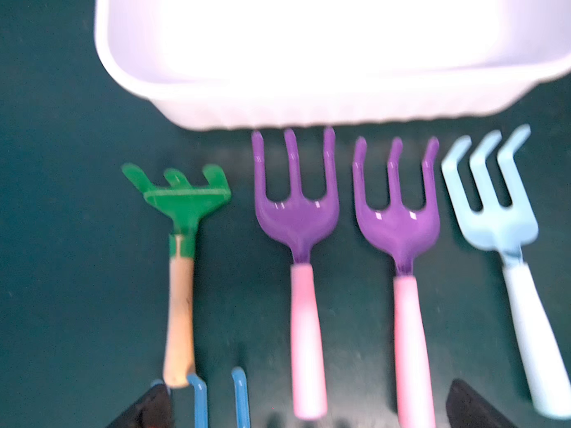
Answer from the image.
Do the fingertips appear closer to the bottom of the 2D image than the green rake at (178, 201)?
Yes.
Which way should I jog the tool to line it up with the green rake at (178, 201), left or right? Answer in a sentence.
The side of the gripper that the green rake at (178, 201) is on is the left.
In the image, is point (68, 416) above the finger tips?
No.
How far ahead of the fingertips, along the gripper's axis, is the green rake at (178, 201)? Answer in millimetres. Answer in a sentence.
Counting only the direction the gripper points, the green rake at (178, 201) is ahead of the jaw tips by 146 mm.
